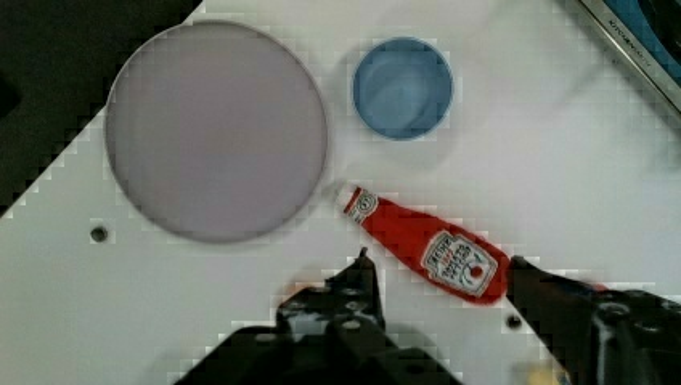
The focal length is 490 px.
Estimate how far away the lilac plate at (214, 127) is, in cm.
52.5
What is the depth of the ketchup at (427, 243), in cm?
53.2
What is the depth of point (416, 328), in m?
0.561
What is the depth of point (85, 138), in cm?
56.1
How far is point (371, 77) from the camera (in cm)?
55.8
